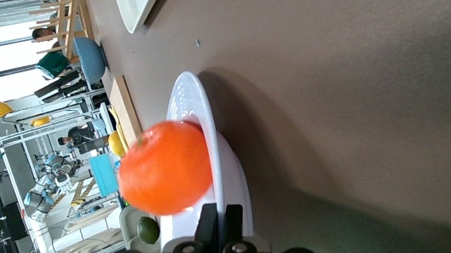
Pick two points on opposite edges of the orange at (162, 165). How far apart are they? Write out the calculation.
Real size ≈ 5.6 cm
Edges: (154, 125), (172, 213)
Apparent size = sqrt((172 - 154)^2 + (213 - 125)^2) = 90 px
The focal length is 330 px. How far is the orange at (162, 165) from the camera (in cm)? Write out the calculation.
Distance from the camera = focal length * real size / apparent size = 330 * 5.6 / 90 = 20.5 cm
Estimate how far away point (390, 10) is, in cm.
9.8
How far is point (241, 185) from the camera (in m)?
0.18
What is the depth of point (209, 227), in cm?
13.6
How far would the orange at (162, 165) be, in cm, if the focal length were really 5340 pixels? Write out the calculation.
Distance from the camera = focal length * real size / apparent size = 5340 * 5.6 / 90 = 332.3 cm
